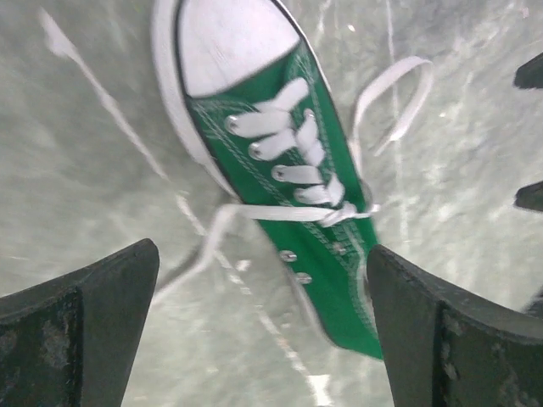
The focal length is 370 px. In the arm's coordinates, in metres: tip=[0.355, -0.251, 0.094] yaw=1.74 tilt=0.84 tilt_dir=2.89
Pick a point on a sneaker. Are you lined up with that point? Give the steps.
Sneaker: at (291, 170)
Where the gripper would land if lowered straight down: (208, 215)
Offset right in the image: about 0.031 m
Offset up in the image: about 0.029 m
Image right, in the arm's axes = (cos(yaw), sin(yaw)) = (cos(1.74), sin(1.74)) = (-0.168, 0.986)
Image up, in the arm's axes = (-sin(yaw), cos(yaw)) = (-0.986, -0.168)
Move = offset right * image right + offset up * image up = 0.031 * (-0.168, 0.986) + 0.029 * (-0.986, -0.168) = (-0.034, 0.026) m
Goal = tip + move = (0.355, -0.251) + (-0.034, 0.026) = (0.321, -0.225) m
Distance to move = sqrt((-0.034)^2 + 0.026^2) = 0.043 m
Lined up (within 0.02 m)? 0.043 >= 0.02, so no
